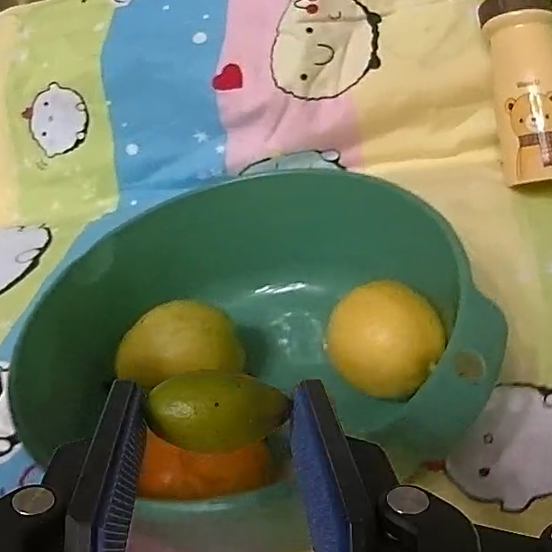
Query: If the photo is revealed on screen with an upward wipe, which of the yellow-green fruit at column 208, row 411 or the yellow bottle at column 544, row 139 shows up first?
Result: The yellow-green fruit
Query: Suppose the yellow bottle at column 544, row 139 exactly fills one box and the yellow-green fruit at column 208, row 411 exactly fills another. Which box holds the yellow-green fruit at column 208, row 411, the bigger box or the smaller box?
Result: The smaller box
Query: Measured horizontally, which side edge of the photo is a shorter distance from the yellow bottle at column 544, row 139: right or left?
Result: Right
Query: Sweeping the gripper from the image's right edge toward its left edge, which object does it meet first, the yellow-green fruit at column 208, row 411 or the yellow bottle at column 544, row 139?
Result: The yellow bottle
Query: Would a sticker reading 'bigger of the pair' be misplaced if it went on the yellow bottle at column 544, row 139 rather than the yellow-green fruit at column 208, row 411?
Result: No
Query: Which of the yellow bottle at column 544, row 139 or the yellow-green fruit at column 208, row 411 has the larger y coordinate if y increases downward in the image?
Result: The yellow-green fruit
